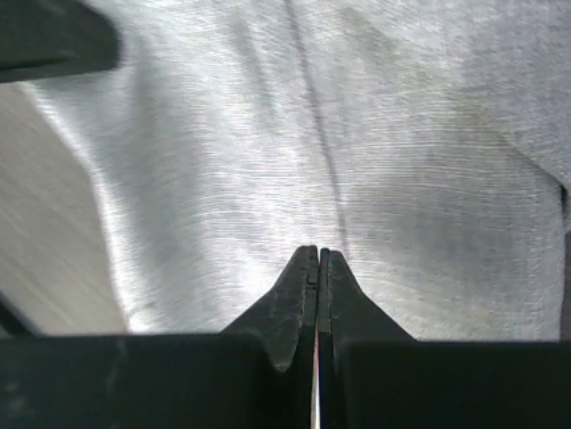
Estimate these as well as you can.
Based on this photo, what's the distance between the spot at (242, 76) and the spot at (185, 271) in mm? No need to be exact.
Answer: Somewhere around 83 mm.
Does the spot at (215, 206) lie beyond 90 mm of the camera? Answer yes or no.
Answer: yes
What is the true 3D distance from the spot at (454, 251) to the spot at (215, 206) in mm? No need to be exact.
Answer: approx 91 mm
